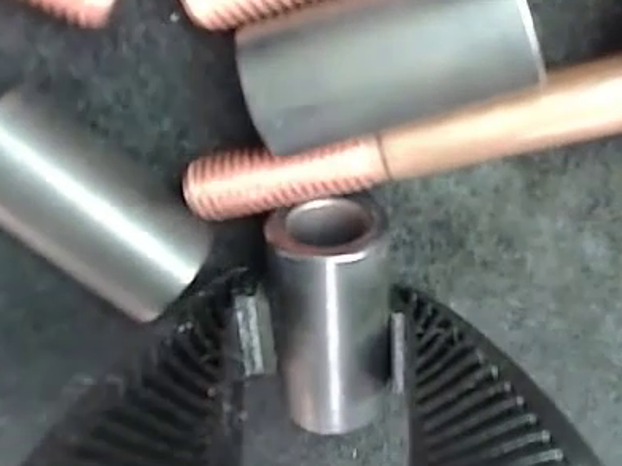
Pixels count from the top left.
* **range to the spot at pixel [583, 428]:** 14.2 cm
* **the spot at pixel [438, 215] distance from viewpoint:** 11.8 cm
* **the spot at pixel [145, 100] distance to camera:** 11.1 cm
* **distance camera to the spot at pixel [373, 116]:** 9.7 cm
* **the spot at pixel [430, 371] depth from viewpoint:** 10.6 cm
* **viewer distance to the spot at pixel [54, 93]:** 11.2 cm
